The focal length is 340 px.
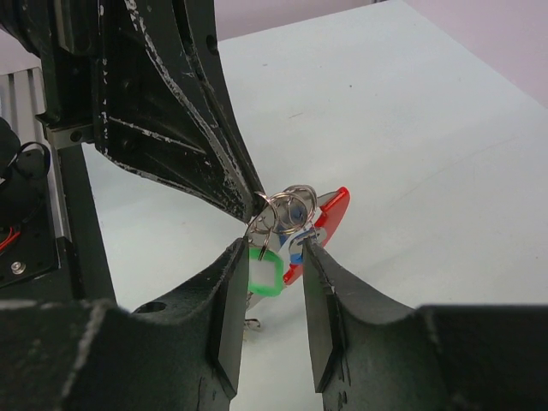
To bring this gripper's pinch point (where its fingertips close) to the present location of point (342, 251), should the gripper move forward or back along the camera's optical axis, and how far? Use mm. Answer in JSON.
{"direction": "forward", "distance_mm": 256}

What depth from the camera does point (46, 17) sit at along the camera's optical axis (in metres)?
0.13

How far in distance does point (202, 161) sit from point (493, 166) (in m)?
0.48

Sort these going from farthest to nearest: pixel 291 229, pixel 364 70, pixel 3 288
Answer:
pixel 364 70, pixel 3 288, pixel 291 229

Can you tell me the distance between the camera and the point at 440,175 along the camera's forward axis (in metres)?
0.47

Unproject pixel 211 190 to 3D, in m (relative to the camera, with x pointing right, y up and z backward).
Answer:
(-0.032, 0.008, -0.165)

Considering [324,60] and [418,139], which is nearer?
[418,139]

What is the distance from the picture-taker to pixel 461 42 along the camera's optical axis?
0.66 metres

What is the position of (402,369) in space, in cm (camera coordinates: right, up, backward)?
(1.5, -1.9, -3.9)

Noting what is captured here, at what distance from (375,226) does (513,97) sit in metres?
0.38

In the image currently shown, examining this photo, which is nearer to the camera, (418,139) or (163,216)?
(163,216)

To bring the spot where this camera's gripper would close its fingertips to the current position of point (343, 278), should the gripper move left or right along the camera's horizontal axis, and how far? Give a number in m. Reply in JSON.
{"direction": "right", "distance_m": 0.020}

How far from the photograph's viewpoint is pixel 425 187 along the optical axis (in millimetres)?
461

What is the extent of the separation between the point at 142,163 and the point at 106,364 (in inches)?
5.97

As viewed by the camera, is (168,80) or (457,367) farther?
(168,80)

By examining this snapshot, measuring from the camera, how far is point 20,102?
21.08 inches

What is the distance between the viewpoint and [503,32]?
62.4 centimetres

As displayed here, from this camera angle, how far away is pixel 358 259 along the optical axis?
399 mm

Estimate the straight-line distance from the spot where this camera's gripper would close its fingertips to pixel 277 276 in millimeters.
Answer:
43

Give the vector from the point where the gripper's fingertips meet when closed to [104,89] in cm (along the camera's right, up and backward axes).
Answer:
(-7.7, 7.0, -0.1)

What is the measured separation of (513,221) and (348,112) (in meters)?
0.28

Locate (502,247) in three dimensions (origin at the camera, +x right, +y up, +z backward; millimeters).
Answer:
(279, -50, -412)

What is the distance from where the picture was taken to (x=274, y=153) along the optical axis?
491 mm

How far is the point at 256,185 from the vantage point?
0.16 m

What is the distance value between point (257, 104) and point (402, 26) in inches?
15.02

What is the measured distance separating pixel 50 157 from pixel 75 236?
5.54 inches

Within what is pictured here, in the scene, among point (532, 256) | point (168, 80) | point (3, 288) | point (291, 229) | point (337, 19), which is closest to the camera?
point (168, 80)
